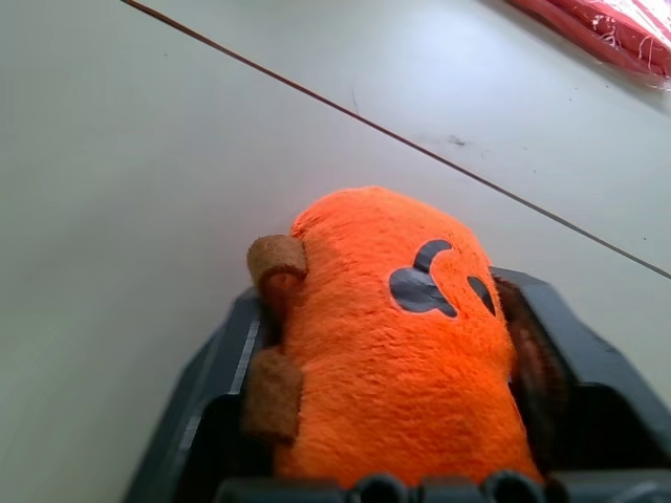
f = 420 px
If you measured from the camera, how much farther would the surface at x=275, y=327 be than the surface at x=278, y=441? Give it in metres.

Approximately 0.020 m

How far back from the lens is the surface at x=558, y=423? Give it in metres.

Approximately 0.066 m

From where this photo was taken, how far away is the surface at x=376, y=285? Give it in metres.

Approximately 0.073 m

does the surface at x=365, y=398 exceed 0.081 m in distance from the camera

No

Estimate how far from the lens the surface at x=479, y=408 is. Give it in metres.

Approximately 0.063 m

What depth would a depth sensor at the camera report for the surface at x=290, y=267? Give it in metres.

Approximately 0.081 m

